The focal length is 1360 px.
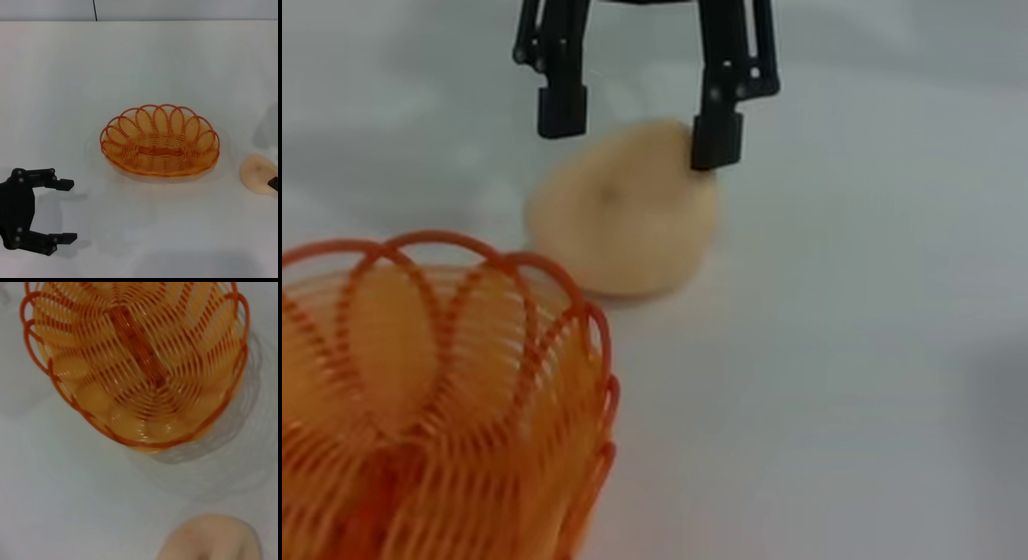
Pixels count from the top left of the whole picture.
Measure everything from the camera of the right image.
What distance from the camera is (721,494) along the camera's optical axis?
375 millimetres

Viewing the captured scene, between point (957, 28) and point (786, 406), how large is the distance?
0.925 feet

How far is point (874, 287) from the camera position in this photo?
0.454 metres

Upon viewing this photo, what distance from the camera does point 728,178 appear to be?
0.511 meters

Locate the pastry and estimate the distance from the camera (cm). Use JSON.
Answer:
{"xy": [624, 229], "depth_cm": 43.2}

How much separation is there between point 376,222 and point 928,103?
230 mm

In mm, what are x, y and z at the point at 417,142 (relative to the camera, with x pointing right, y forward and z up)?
(-93, 531, 54)

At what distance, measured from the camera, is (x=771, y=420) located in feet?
1.310

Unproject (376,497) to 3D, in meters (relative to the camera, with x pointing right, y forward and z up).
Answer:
(-0.072, 0.359, -0.057)

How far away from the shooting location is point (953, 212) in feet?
1.616

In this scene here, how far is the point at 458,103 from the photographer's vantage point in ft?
1.831

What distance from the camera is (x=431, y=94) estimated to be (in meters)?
0.564

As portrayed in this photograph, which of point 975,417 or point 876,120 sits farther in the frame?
point 876,120

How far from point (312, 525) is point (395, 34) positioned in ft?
1.039

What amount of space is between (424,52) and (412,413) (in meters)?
0.257

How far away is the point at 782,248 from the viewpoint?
18.62 inches

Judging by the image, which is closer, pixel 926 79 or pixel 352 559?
pixel 352 559

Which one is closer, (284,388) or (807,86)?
(284,388)
